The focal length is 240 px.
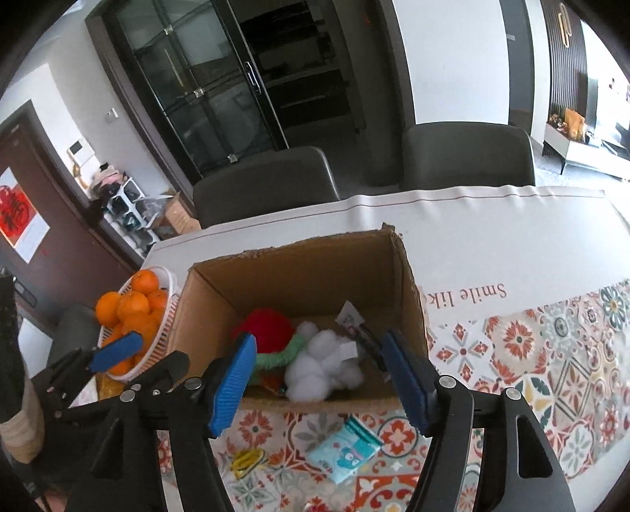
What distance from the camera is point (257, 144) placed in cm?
129.7

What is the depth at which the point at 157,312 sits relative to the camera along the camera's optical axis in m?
0.357

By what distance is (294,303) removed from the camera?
1.043 ft

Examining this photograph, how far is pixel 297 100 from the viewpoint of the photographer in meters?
2.487

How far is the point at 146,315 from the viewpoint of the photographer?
12.53 inches

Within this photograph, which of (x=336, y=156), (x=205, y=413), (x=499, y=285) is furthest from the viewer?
(x=336, y=156)

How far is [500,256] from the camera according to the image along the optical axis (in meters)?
0.320

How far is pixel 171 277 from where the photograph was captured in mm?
396

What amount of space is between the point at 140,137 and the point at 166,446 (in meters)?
1.666

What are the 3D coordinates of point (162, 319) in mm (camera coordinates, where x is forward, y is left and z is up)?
(343, 265, -81)

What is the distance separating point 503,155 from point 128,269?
8.042 ft

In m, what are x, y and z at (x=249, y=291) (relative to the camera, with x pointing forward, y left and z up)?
(0.296, 0.088, -0.025)

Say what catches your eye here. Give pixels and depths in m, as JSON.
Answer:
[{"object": "small blue packet", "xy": [347, 453], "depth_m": 0.208}, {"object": "table", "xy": [512, 244], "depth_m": 0.323}, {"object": "open cardboard box", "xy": [299, 272], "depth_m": 0.262}]

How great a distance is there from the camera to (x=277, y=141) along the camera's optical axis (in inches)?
49.91

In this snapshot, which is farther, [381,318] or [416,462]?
[381,318]

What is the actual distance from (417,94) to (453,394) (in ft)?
4.228

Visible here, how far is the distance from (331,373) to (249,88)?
4.494 ft

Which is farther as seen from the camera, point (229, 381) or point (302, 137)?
point (302, 137)
